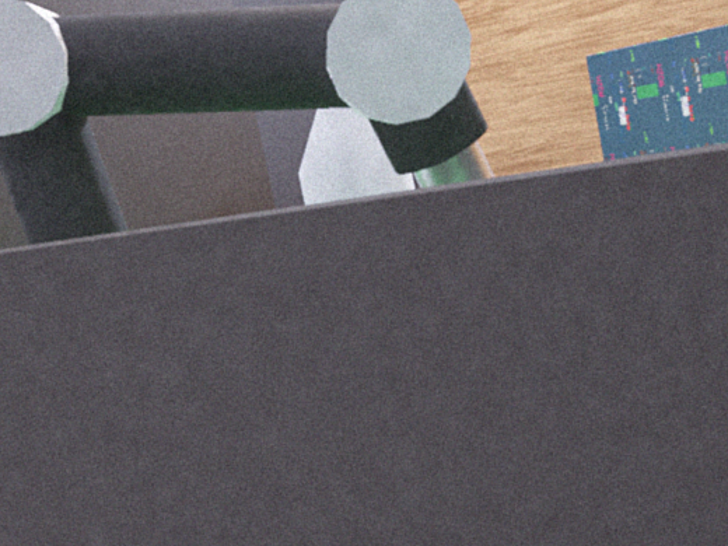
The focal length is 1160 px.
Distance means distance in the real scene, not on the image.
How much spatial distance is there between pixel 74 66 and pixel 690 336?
0.499 m

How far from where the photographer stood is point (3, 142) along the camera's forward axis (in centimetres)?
75.3

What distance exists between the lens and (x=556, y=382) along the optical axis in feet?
1.272

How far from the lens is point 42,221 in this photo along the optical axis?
29.81 inches

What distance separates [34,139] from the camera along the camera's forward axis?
748 millimetres

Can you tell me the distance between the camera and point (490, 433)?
409 millimetres

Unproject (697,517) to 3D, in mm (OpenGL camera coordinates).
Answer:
(104, -76, -368)

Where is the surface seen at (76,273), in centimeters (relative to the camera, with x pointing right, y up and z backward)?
(-13.4, 0.0, -53.2)

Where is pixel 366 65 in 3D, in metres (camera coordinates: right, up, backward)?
(0.001, 0.126, -0.702)

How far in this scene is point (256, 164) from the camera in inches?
66.22

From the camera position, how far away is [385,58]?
2.303 feet

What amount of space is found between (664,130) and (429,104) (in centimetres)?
52.5

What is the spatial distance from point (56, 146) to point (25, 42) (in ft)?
0.228

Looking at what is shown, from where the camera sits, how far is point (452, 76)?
705 mm

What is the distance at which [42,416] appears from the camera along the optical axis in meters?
0.575
